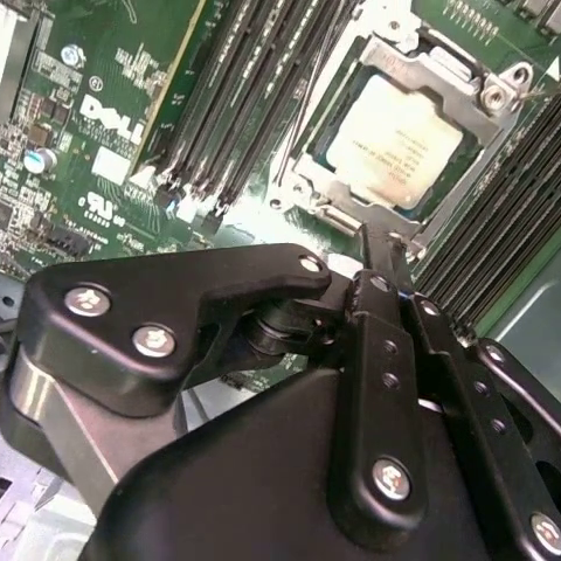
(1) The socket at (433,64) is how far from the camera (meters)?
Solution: 0.173 m
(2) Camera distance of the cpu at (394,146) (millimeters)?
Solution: 184 mm
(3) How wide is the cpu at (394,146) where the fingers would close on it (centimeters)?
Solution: 4.5 cm
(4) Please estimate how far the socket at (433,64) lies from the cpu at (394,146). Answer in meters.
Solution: 0.033 m
